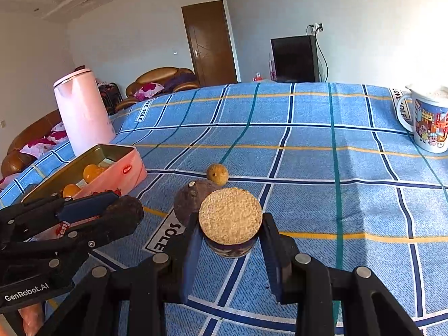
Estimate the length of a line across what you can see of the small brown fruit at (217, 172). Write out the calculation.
Real size ~ 2.7 cm
Endpoints: (208, 167), (228, 179)
Apparent size = sqrt((228 - 208)**2 + (179 - 167)**2) = 23 px
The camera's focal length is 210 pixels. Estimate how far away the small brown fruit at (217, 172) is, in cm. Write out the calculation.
Depth = focal length * real size / apparent size = 210 * 2.7 / 23 = 24.7 cm
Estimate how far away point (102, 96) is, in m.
3.282
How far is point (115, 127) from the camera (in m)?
0.558
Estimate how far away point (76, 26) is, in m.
2.754
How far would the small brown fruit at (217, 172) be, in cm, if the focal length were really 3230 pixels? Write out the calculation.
Depth = focal length * real size / apparent size = 3230 * 2.7 / 23 = 379.2 cm
